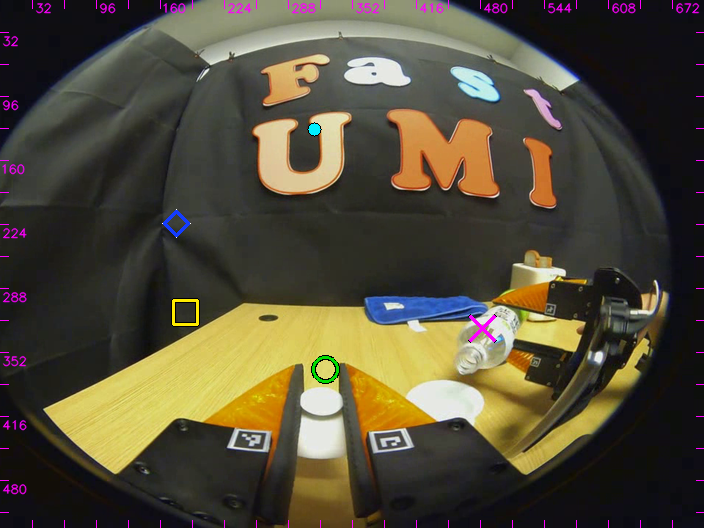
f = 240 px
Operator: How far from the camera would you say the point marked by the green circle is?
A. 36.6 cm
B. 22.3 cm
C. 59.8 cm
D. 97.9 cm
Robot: A
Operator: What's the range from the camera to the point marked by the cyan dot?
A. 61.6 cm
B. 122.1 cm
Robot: A
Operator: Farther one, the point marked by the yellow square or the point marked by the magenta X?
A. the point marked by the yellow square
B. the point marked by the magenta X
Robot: A
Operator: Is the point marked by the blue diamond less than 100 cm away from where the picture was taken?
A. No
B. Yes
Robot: B
